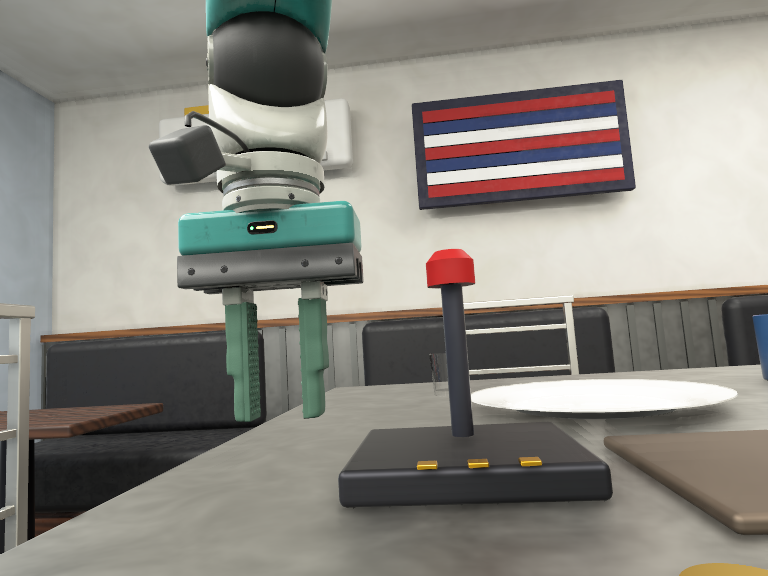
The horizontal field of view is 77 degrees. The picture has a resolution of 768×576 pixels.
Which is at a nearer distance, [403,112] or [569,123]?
[569,123]

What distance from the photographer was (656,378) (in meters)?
0.864

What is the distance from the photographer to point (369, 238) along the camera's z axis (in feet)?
12.832

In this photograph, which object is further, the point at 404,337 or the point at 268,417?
the point at 268,417

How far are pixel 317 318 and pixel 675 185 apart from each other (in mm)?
4162

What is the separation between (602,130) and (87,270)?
4355 millimetres

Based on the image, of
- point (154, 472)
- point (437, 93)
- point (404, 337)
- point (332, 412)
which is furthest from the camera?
point (437, 93)

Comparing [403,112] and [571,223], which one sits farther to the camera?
[403,112]

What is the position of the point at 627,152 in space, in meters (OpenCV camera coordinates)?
(1.807, -1.005, 3.567)

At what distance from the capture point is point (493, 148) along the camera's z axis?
366.5 centimetres

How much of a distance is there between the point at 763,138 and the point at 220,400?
427.4cm

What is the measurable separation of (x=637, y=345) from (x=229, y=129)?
378.7 cm

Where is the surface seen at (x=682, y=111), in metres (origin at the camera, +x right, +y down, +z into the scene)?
(2.322, -1.373, 3.739)

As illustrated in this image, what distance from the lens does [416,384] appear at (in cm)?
103.6

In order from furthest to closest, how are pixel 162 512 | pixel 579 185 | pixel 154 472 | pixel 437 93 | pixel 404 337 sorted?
pixel 437 93, pixel 579 185, pixel 404 337, pixel 154 472, pixel 162 512

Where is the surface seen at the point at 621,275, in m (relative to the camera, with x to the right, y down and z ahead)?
(1.811, -0.095, 3.666)

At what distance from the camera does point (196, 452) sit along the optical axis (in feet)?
6.883

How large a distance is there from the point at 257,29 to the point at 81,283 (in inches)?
181.76

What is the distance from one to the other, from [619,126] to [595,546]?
3988 millimetres

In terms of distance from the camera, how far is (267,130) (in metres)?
0.294

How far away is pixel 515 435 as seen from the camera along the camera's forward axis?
36.1cm

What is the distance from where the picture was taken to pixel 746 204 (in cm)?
361.8

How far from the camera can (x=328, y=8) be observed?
0.309 meters
